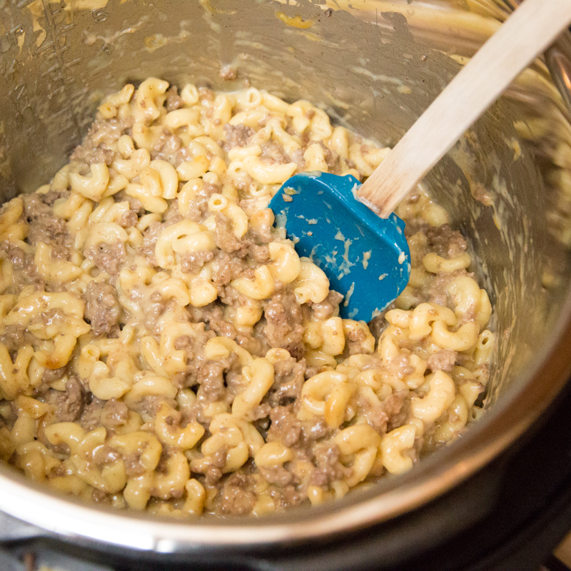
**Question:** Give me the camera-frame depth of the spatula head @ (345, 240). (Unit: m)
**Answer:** approximately 0.310 metres

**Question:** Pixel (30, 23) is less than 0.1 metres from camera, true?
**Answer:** no

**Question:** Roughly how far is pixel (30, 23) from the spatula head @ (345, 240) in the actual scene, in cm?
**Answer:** approximately 15.2 centimetres

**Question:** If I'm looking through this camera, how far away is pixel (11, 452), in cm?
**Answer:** approximately 28.5 centimetres

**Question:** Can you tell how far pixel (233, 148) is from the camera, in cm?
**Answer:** approximately 35.0 centimetres

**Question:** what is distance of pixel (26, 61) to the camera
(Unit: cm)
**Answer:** approximately 31.9 centimetres

